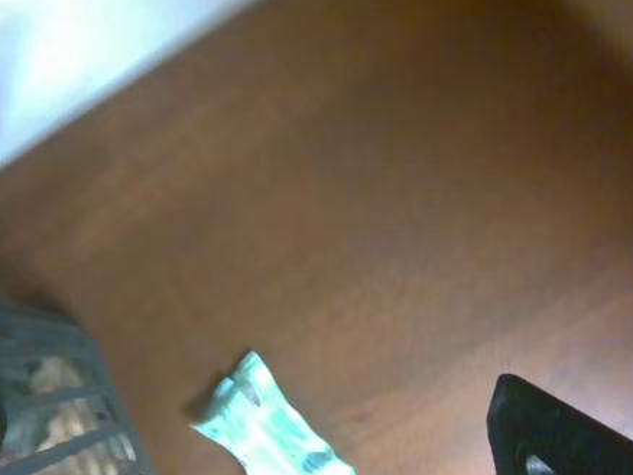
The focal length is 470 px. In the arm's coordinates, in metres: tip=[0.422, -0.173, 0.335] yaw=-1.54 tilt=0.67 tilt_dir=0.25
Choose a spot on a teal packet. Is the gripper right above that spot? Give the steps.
Teal packet: pixel (252, 422)
Going straight down, the gripper lands at: (316, 351)
Offset right in the picture ≈ -0.053 m
Offset up in the picture ≈ -0.057 m
Picture right, in the arm's axes = (cos(yaw), sin(yaw)) = (cos(-1.54), sin(-1.54)) = (0.031, -1.000)
Picture up, in the arm's axes = (-sin(yaw), cos(yaw)) = (1.000, 0.031)
Move = offset right × picture right + offset up × picture up = -0.053 × (0.031, -1.000) + (-0.057) × (1.000, 0.031) = (-0.059, 0.051) m
Goal = tip + move = (0.422, -0.173) + (-0.059, 0.051) = (0.363, -0.122) m
Distance to move = √((-0.059)² + 0.051²) = 0.078 m
Lined up (within 0.02 m)? 0.078 ≥ 0.02, so no
